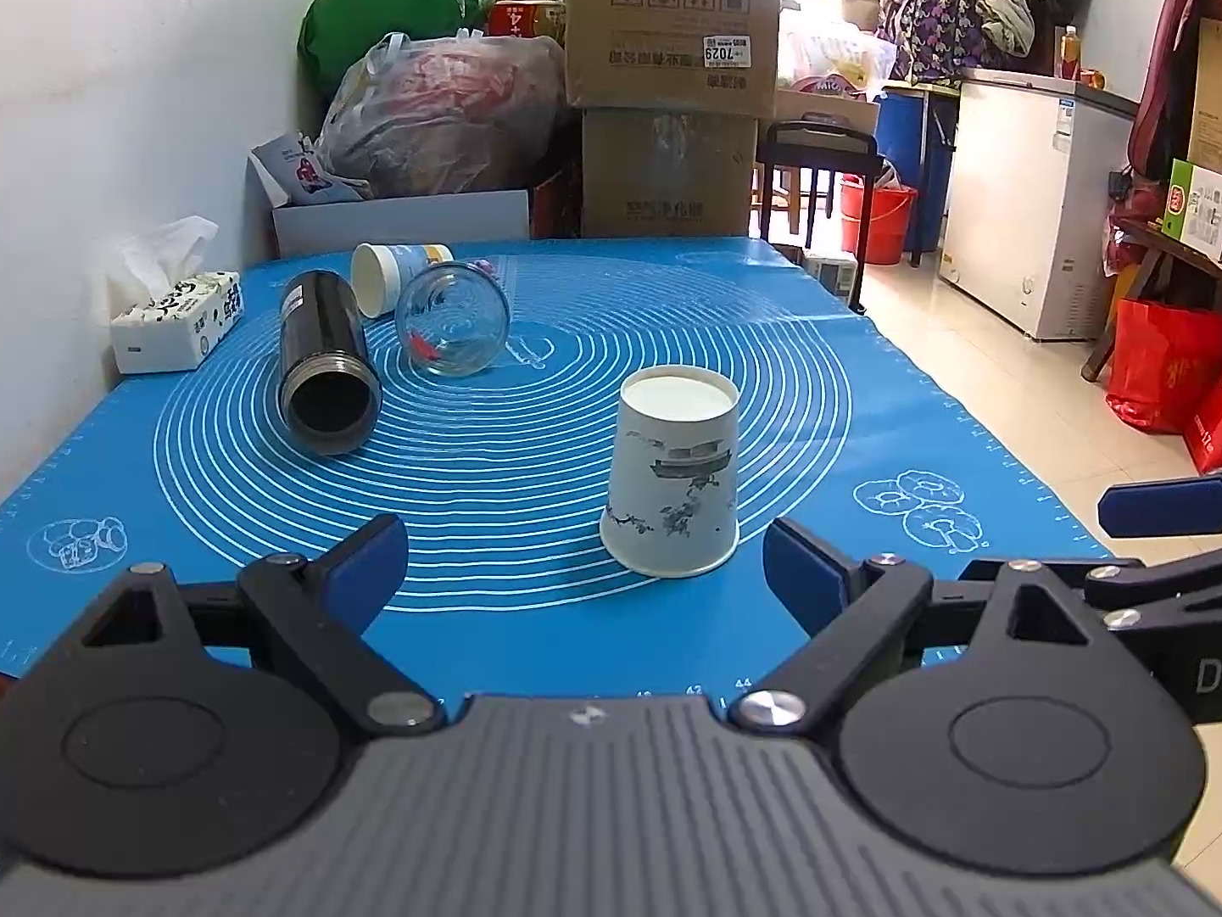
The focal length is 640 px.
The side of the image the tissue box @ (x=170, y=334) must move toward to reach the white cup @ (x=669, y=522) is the right.
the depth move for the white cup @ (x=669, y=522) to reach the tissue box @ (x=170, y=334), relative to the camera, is farther
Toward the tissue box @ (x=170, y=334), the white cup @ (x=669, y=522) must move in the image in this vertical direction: up.
